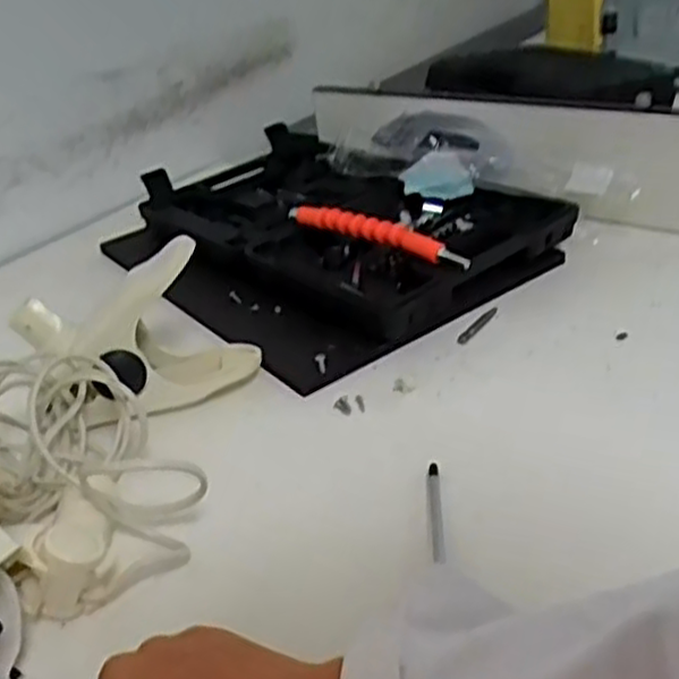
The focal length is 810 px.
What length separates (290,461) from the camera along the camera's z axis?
1.510ft

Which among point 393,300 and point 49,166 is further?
point 49,166

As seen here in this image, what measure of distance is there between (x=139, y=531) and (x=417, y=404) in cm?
18.3

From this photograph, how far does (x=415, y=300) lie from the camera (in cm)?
53.0

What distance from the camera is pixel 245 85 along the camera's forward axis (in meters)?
0.998

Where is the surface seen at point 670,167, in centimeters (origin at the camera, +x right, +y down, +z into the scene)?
(24.5, -12.7, 60.8)

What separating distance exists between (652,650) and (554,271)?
1.297 ft

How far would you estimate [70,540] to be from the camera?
1.206 ft

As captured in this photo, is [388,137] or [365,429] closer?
[365,429]

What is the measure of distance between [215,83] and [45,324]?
562 mm

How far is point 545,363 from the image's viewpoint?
0.502 meters

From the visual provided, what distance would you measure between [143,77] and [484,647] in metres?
0.732

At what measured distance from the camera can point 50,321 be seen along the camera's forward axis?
481mm

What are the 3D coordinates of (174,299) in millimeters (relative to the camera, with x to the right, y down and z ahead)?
(-133, -32, 643)

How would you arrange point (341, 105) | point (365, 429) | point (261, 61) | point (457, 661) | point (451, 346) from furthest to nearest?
point (261, 61), point (341, 105), point (451, 346), point (365, 429), point (457, 661)

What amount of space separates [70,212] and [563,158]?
1.593 feet

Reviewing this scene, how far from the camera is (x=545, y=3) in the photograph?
3.646ft

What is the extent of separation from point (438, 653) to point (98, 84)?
2.375ft

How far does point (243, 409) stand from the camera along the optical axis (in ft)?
1.683

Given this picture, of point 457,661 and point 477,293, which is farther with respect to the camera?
point 477,293

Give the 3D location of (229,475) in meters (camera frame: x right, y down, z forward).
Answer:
(-0.062, 0.077, 0.454)

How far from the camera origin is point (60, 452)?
46.6 centimetres

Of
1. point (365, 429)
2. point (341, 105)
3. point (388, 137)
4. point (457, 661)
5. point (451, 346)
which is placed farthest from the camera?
point (341, 105)
